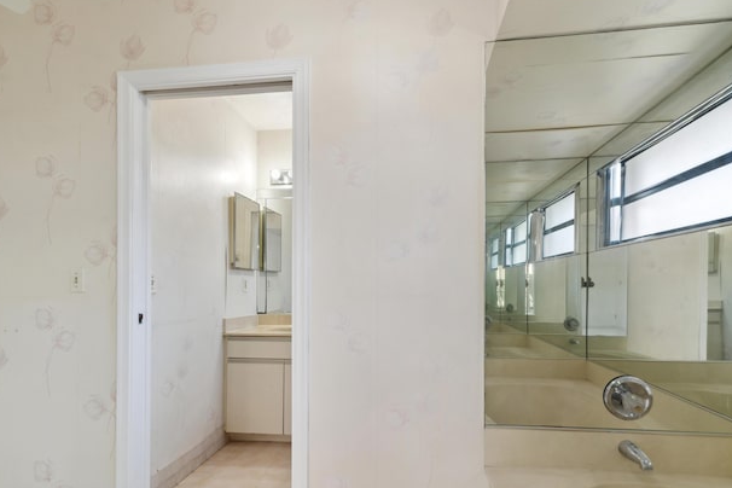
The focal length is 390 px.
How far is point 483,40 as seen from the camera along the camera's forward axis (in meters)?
1.60

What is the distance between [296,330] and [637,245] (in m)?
1.40

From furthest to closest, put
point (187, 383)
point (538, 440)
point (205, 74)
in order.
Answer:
point (187, 383), point (205, 74), point (538, 440)

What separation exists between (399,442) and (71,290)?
63.7 inches

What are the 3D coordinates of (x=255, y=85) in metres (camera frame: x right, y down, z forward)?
(-0.49, -0.71, 1.77)

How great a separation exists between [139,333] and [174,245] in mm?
701

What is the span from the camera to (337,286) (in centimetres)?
166

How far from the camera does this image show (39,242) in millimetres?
1856

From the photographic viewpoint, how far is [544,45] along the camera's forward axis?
59.2 inches

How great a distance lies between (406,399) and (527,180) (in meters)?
1.02

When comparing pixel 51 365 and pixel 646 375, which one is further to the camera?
pixel 51 365

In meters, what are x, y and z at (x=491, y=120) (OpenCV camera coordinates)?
(0.51, -0.50, 1.60)

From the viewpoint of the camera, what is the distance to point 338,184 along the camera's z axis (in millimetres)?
1666

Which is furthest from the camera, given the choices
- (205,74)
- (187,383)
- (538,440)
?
(187,383)

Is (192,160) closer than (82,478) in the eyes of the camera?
No

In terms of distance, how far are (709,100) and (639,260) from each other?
23.6 inches

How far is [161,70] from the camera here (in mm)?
1771

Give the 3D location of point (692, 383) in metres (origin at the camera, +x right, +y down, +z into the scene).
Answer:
(1.14, 0.49, 1.36)

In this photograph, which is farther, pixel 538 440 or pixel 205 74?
pixel 205 74

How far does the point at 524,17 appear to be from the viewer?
1.42m

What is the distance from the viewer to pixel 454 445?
1566 millimetres

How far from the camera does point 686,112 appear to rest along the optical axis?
1415 millimetres

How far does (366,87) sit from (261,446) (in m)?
2.57
